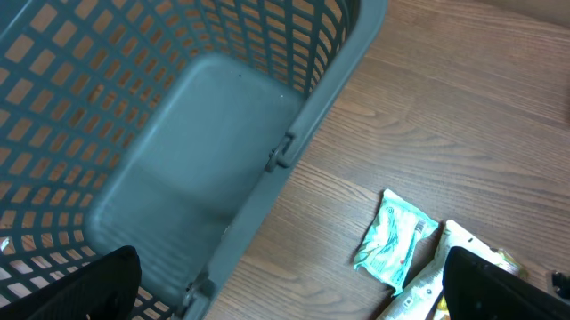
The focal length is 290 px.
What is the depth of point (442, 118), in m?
0.457
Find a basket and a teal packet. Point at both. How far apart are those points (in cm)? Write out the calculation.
Basket: at (161, 90), depth ~ 45.2 cm
Teal packet: at (403, 225), depth ~ 40.1 cm
Gap across the image ~ 41.1 cm
Depth gap = 45.2 - 40.1 = 5.1 cm
Distance = sqrt(gap across the image**2 + depth gap**2) = sqrt(41.1**2 + 5.1**2) = 41.4 cm
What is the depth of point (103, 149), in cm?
41.0
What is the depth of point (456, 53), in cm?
47.6
